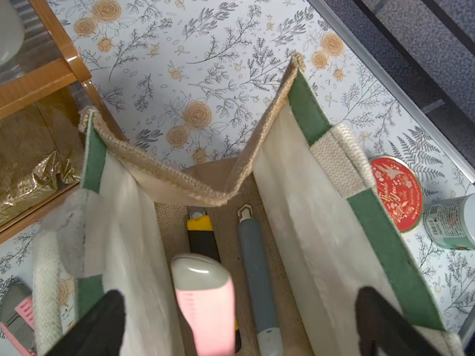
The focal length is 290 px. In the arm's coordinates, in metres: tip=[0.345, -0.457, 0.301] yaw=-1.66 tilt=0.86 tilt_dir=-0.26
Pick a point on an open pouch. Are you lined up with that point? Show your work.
Open pouch: at (306, 166)
Where the gripper would land if lowered vertically: (193, 269)
Offset right in the picture ~ 0.071 m
Offset up in the picture ~ 0.071 m
Picture right, in the arm's axes = (cos(yaw), sin(yaw)) = (cos(-1.66), sin(-1.66)) = (-0.089, -0.996)
Picture up, in the arm's axes = (-sin(yaw), cos(yaw)) = (0.996, -0.089)
Move = offset right * picture right + offset up * picture up = 0.071 * (-0.089, -0.996) + 0.071 * (0.996, -0.089) = (0.064, -0.077) m
Target = tip + move = (0.345, -0.457) + (0.064, -0.077) = (0.409, -0.534) m
Distance to move = sqrt(0.064**2 + (-0.077)**2) = 0.100 m
Lined up (within 0.02 m)? 0.100 >= 0.02, so no
